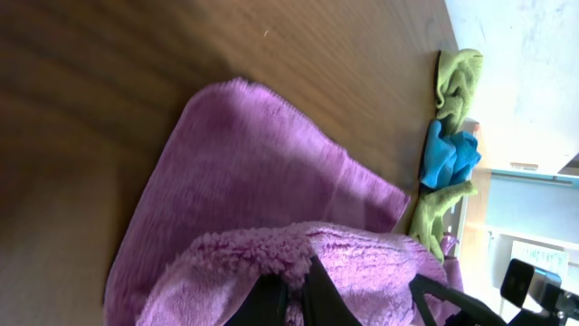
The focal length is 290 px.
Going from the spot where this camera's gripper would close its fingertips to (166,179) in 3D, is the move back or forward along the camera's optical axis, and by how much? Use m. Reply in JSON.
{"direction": "forward", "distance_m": 0.039}

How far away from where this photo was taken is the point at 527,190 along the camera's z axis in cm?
271.9

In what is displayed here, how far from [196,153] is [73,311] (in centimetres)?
7.9

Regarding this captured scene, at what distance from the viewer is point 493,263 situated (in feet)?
10.020

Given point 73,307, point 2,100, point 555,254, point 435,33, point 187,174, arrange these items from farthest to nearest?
point 555,254, point 435,33, point 187,174, point 73,307, point 2,100

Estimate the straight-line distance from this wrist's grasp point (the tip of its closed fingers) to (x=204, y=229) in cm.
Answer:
7.5

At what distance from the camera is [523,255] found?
2937mm

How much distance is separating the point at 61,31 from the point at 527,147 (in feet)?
5.875

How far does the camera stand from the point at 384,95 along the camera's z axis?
337 millimetres

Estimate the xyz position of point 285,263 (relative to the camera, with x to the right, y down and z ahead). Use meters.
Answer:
(-0.002, 0.027, 0.080)

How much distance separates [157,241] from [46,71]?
7.9 cm

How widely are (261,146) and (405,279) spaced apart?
188 millimetres

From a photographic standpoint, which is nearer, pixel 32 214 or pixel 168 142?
pixel 32 214

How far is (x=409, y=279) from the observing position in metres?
0.272

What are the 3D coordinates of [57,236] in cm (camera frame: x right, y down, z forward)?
(-8.4, 2.6, 10.4)

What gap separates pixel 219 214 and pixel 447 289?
0.236m

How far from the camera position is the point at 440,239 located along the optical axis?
57.7cm

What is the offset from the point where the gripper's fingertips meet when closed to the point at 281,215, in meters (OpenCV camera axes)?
(-0.006, 0.003, 0.110)

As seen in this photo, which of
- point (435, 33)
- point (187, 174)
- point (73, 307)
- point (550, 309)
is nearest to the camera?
point (73, 307)

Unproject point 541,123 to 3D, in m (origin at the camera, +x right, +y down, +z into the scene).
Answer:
(0.914, -0.145, 1.064)

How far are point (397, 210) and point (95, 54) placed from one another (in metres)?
0.356

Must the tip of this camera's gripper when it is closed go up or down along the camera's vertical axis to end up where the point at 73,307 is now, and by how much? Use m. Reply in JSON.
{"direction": "down", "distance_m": 0.021}

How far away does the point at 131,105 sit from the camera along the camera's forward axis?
11.8 cm

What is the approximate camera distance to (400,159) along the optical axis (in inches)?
16.34

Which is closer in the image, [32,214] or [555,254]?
[32,214]

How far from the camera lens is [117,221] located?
0.393 feet

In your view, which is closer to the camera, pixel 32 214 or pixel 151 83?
pixel 32 214
